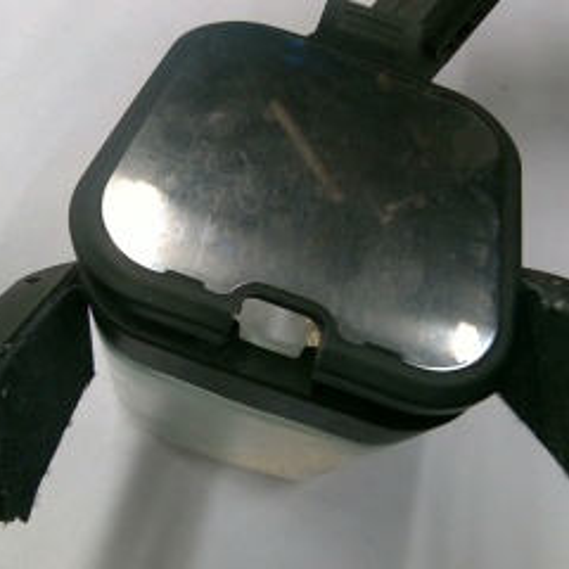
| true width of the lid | 67mm |
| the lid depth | 83mm |
